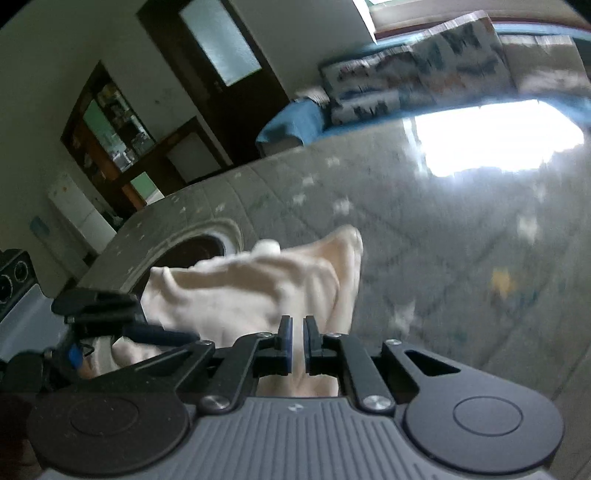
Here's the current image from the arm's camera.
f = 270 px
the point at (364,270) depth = 220 mm
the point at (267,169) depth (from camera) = 491 mm
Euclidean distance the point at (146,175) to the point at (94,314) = 4294 mm
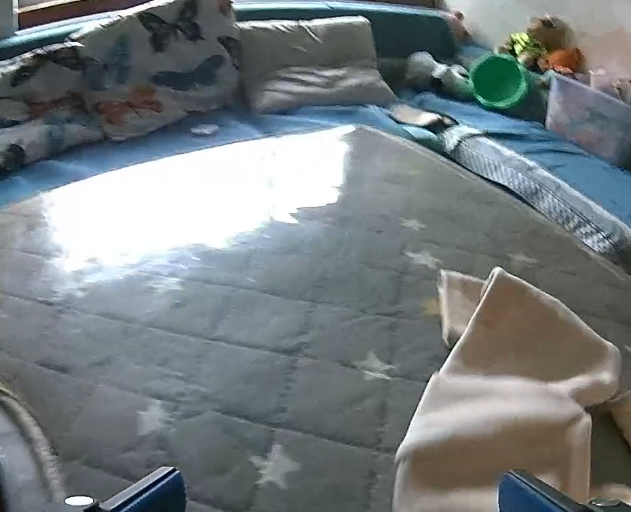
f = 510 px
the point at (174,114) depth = 1602 mm
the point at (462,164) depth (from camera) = 1620 mm
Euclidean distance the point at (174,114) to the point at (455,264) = 1437 mm
